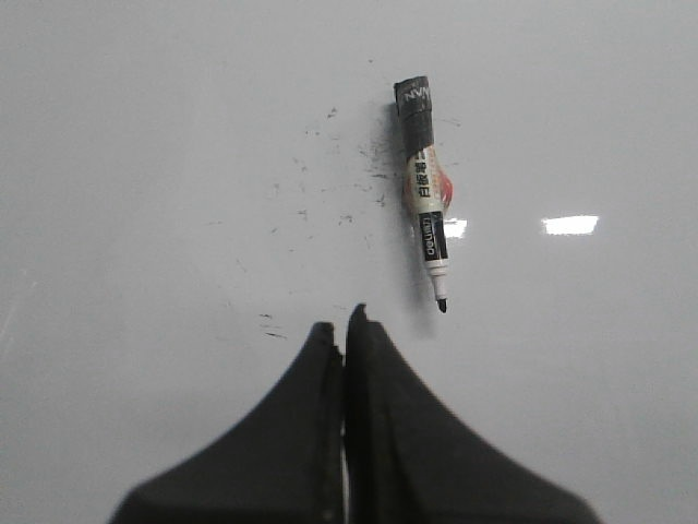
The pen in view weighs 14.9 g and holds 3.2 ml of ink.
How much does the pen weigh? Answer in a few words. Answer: 14.9 g
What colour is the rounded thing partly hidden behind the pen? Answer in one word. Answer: Red
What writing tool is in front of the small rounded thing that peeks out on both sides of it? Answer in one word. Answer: Marker
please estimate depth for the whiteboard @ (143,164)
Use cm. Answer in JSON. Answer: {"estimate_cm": 34.7}
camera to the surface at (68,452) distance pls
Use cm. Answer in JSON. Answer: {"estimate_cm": 34.6}
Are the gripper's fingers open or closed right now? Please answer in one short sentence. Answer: The gripper looks closed, with its fingertips nearly touching.
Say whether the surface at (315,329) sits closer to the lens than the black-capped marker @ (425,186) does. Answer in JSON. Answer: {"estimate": true}
